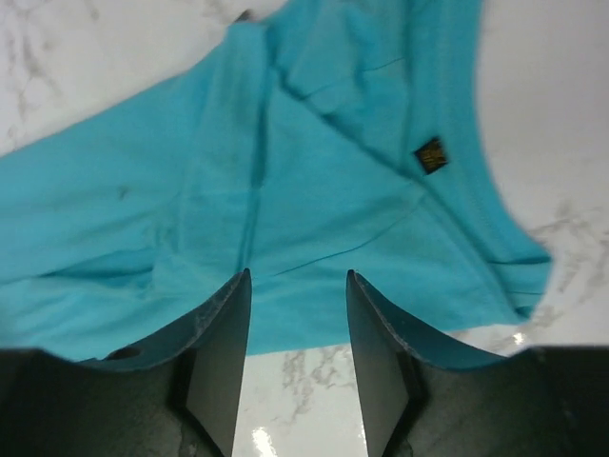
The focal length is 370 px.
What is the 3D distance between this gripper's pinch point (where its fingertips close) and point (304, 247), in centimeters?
9.2

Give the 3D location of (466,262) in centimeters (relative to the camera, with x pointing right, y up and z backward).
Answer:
(9.6, -1.9, -21.8)

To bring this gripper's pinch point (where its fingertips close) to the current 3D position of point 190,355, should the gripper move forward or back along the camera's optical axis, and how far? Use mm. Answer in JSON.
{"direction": "back", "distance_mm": 76}

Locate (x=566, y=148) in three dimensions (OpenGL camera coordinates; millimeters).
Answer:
(141, 43, -196)

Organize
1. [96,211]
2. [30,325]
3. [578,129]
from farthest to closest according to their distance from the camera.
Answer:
[30,325] > [96,211] > [578,129]

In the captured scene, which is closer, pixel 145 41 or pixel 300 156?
pixel 300 156

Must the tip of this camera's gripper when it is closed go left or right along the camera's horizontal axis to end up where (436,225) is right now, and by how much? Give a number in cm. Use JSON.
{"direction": "right", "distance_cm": 8.1}

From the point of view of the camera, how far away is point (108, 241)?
29.6 cm

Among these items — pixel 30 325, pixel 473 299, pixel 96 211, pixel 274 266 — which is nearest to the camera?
pixel 473 299

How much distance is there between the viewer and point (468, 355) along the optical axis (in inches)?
2.72

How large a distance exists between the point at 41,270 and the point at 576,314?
40.9cm

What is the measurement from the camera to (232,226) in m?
0.248

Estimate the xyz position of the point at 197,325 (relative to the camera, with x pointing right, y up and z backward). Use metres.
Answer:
(-0.026, -0.024, -0.093)

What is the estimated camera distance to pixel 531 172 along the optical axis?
0.204m

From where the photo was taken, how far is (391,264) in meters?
0.230

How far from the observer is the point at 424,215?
220 millimetres

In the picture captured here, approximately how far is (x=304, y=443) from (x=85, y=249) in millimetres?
237

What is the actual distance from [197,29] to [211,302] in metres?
0.204

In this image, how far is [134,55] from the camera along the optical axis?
0.259 m

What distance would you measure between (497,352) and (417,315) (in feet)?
0.182

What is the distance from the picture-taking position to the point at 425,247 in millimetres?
223

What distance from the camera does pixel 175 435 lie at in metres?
0.065

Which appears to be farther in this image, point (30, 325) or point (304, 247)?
point (30, 325)

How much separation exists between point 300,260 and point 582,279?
0.538 ft

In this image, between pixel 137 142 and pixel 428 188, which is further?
pixel 137 142

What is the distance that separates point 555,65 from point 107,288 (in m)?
0.327

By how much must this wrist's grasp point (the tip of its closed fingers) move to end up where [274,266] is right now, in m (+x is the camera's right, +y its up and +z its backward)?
(-0.017, -0.004, -0.100)
